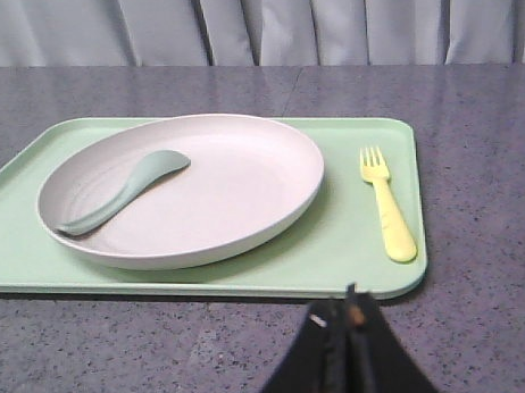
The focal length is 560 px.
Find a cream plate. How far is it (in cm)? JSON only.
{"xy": [251, 178], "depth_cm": 50.0}
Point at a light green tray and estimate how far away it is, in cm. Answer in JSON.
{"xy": [332, 250], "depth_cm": 40.7}
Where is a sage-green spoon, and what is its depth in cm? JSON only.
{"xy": [156, 165], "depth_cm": 49.3}
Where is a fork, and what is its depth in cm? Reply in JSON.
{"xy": [400, 247], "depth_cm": 39.6}
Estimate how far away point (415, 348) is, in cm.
32.8
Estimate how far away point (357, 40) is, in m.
0.742
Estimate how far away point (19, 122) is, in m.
0.634
